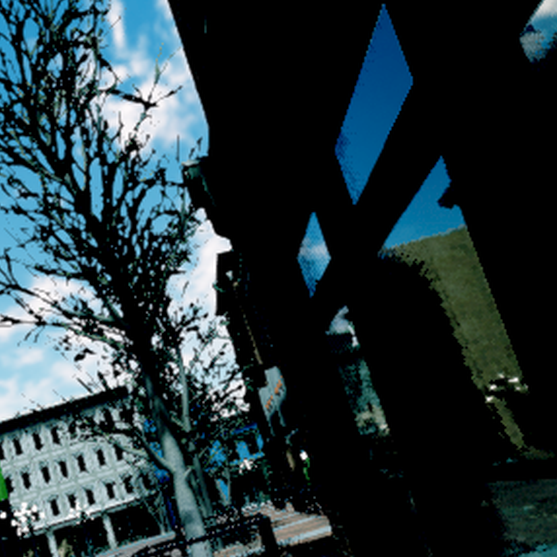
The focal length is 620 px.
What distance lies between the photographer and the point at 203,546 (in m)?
8.53

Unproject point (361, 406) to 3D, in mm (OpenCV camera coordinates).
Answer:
(560, 908, 4301)

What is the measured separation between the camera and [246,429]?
52.7 meters

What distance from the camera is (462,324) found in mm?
2615

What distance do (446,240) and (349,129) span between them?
0.96 m

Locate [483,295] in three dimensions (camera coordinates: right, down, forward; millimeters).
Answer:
(732, 91, 2408)

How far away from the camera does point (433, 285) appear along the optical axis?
2799mm

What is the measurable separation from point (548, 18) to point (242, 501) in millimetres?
53523

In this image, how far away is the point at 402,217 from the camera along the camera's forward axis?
9.71ft

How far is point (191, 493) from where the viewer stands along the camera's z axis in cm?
886

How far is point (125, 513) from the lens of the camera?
49.4m

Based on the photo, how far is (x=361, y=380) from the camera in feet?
13.6

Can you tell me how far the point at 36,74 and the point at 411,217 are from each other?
8.04m

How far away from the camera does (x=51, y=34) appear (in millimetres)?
9791

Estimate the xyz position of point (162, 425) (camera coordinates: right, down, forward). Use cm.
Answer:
(-179, 229, 922)
